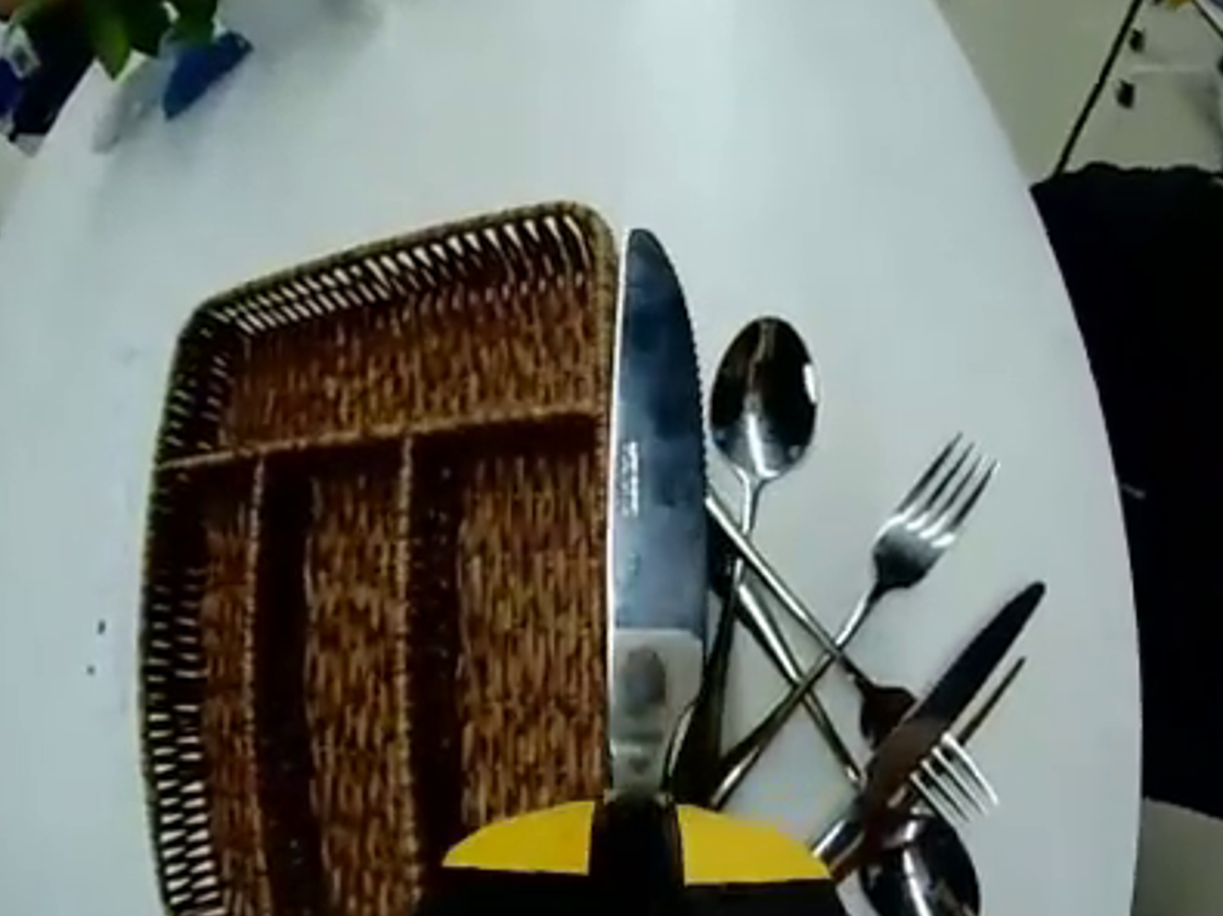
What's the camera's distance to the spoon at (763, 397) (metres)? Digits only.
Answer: 0.259
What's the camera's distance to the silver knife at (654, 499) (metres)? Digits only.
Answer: 0.110
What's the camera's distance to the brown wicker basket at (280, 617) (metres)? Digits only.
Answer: 0.269
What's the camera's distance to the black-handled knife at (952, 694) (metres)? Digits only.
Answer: 0.223
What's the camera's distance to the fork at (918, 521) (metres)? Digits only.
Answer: 0.251
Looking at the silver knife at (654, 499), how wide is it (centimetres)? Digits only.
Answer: 1.6
